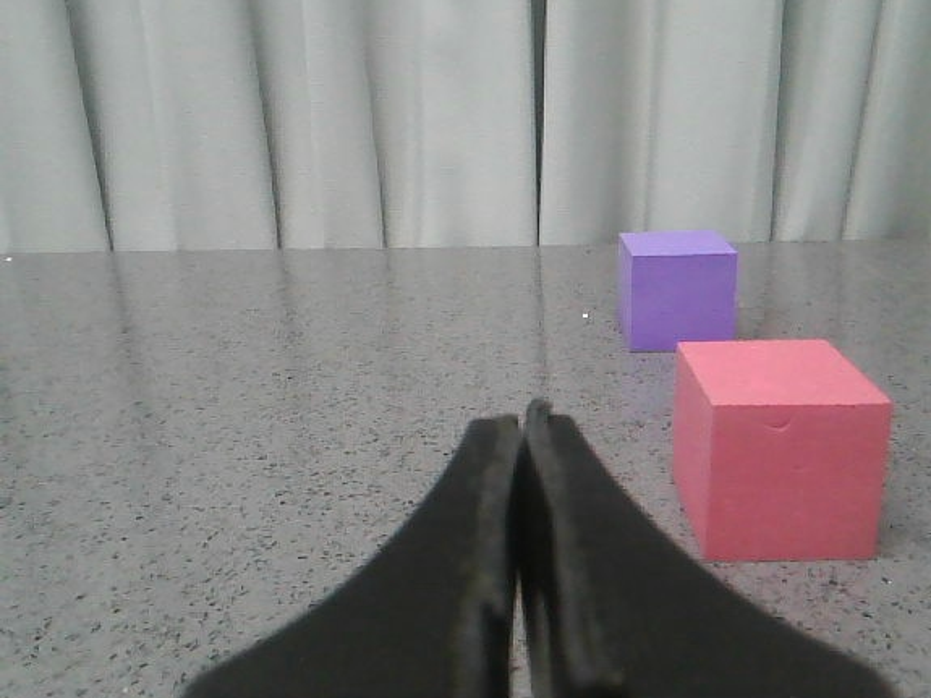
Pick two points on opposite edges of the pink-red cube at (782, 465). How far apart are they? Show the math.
Real span ≈ 8.1 cm
Edge pixels: (782, 340), (782, 559)
Apparent span = 559 − 340 = 219 px
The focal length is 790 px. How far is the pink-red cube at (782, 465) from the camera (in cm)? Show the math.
Depth = focal length × real span ÷ apparent span = 790 × 8.1 ÷ 219 = 29.2 cm
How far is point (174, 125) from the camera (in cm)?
70.1
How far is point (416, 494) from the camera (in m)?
0.324
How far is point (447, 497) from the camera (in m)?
0.092
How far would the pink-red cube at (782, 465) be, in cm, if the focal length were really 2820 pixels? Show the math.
Depth = focal length × real span ÷ apparent span = 2820 × 8.1 ÷ 219 = 104.3 cm
